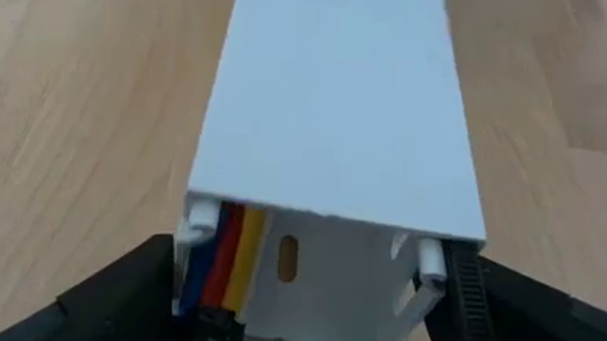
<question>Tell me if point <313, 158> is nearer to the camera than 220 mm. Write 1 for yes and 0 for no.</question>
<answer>1</answer>
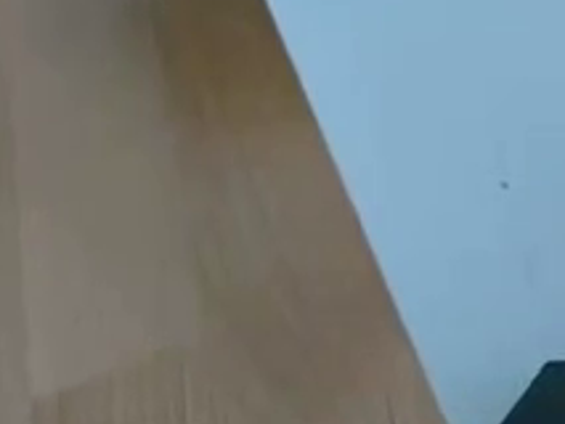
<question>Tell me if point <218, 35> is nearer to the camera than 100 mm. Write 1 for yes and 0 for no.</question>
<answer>0</answer>
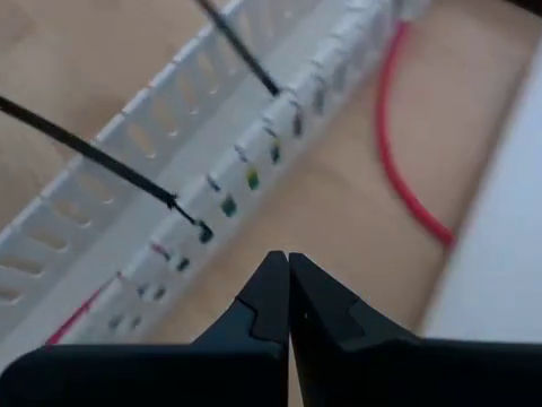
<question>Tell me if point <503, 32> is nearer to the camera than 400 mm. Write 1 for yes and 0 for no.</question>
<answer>1</answer>
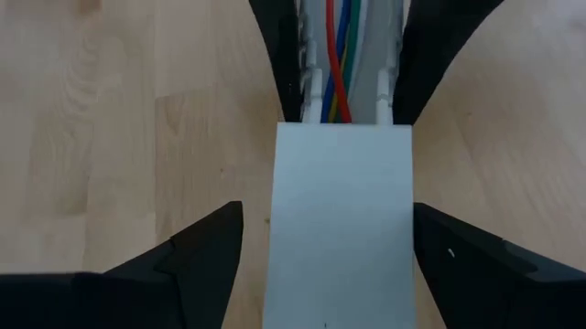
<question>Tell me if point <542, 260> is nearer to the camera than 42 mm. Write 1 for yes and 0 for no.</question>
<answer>0</answer>
